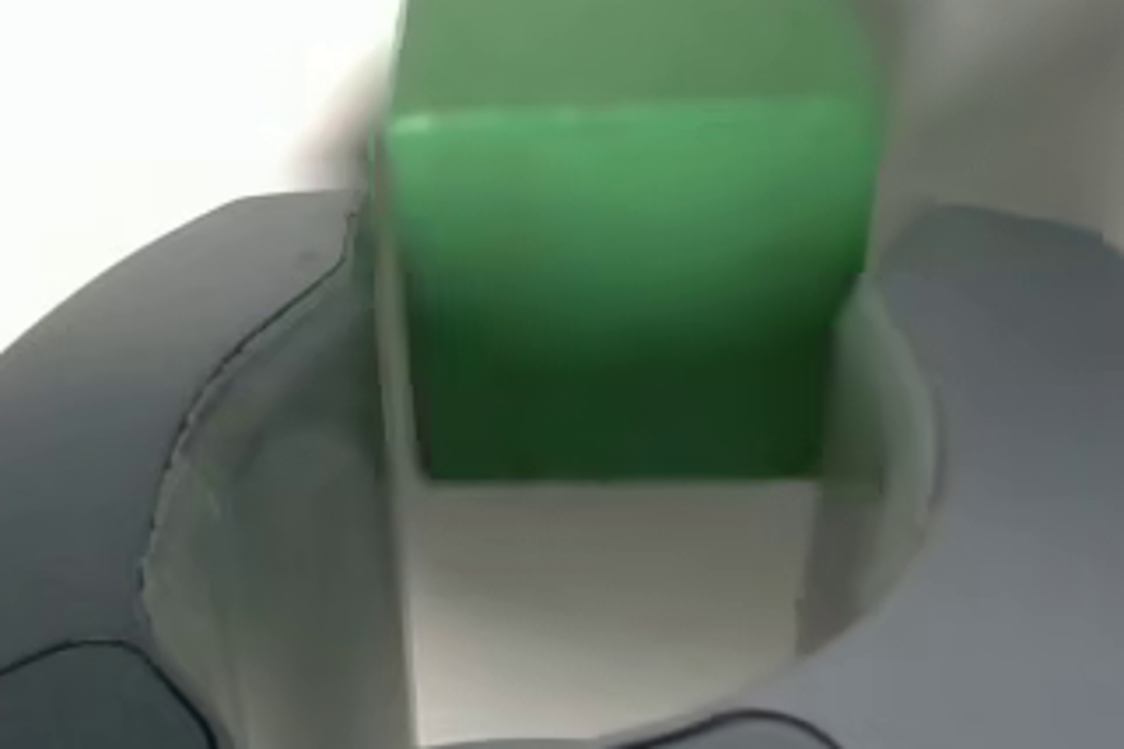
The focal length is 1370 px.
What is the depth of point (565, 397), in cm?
11.3
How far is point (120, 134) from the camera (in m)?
0.158
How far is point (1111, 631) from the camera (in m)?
0.066
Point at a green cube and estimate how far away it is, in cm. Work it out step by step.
Location: (635, 120)
Opposite edges: (386, 204), (870, 204)
Size in pixels = 870 − 386 = 484 px
Real size ≈ 3.7 cm
Distance from the camera = focal length × real size ÷ size in pixels = 1370 × 3.7 ÷ 484 = 10.5 cm
